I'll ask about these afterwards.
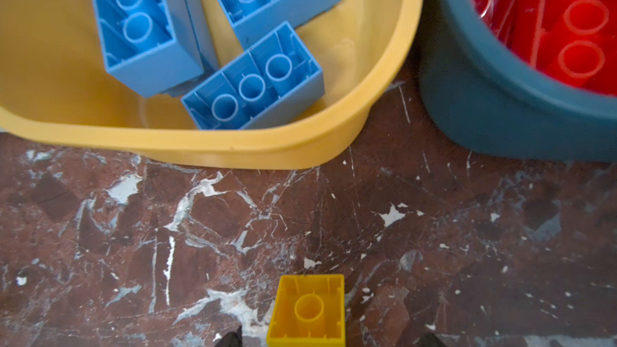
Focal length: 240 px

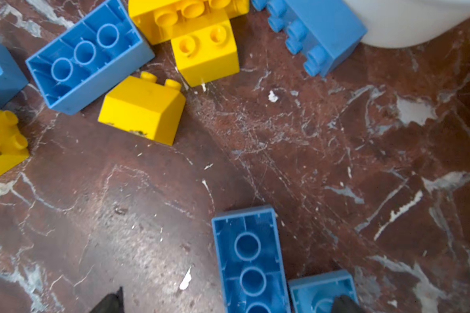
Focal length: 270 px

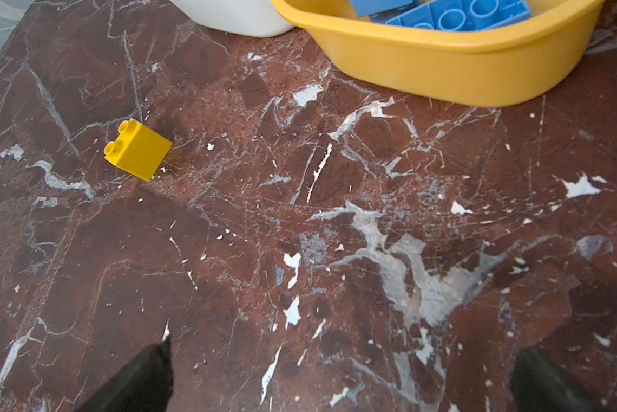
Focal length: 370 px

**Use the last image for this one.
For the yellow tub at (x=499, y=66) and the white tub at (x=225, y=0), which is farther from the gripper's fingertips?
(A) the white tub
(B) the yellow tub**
A

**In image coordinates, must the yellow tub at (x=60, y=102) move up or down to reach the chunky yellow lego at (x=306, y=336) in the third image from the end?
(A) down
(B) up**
A

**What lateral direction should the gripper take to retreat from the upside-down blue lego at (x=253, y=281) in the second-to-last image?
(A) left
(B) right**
A

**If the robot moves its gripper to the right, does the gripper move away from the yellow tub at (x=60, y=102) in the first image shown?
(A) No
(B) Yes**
B

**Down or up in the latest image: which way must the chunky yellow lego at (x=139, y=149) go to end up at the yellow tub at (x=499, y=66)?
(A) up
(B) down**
A

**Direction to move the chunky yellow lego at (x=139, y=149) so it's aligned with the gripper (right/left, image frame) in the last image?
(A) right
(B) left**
A

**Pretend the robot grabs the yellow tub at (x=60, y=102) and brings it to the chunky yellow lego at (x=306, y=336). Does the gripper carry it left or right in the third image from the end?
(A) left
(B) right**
B

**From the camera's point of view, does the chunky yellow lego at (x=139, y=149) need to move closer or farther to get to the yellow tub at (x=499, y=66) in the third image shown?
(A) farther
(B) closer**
B

